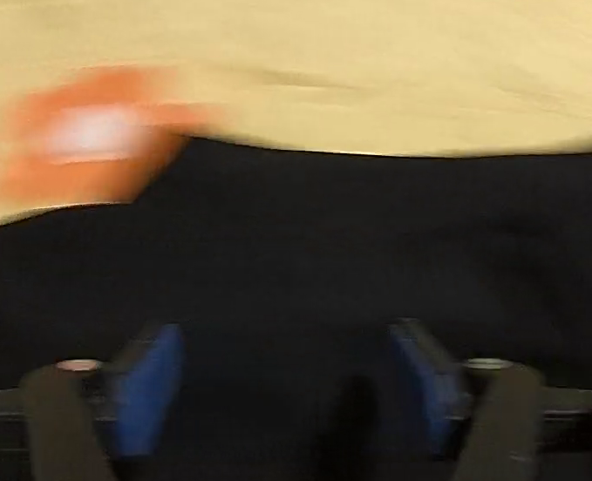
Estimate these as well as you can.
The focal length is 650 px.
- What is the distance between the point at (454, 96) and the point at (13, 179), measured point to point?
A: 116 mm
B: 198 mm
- B
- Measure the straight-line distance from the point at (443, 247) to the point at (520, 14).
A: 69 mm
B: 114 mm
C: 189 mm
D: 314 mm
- C
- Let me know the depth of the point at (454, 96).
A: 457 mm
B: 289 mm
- B
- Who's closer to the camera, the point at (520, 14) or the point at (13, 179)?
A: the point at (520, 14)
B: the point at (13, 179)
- B
